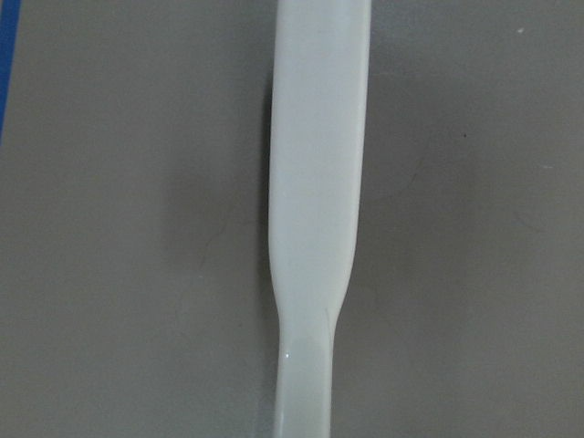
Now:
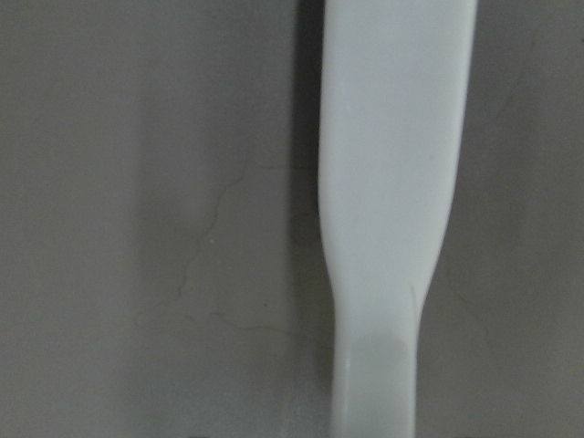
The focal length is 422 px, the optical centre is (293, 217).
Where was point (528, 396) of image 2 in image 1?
[442, 398]
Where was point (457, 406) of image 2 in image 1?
[388, 406]
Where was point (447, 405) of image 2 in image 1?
[380, 405]
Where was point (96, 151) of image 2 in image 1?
[119, 212]
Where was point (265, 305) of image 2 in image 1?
[241, 325]
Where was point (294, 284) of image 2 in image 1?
[262, 309]
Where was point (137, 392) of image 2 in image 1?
[142, 394]
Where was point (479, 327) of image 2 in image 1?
[401, 342]
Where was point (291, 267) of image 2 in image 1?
[259, 297]
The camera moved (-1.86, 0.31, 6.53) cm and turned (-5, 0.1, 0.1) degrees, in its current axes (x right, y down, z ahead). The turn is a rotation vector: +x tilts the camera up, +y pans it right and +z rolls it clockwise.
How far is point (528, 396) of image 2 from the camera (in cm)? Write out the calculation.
In image 1: (442, 398)
Lens distortion: small
Without the rotation = (442, 398) rotated by (5, -0.1, -0.1) degrees = (437, 356)
Disparity in x = 437 - 528 = -91 px
Pixels from centre = 437 - 293 = 144 px
Depth = (focal length * move right - pixels from centre * move ahead) / disparity = (422 * (-1.86) - 144 * 6.53) / (-91) = (-784.92 - 940.32) / (-91) = -1725.24 / (-91) = 19.0 cm
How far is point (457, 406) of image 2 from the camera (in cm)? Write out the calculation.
In image 1: (388, 406)
Lens distortion: small
Without the rotation = (388, 406) rotated by (5, -0.1, -0.1) degrees = (384, 363)
Disparity in x = 384 - 457 = -73 px
Pixels from centre = 384 - 293 = 91 px
Depth = (focal length * move right - pixels from centre * move ahead) / disparity = (422 * (-1.86) - 91 * 6.53) / (-73) = (-784.92 - 594.23) / (-73) = -1379.15 / (-73) = 18.9 cm
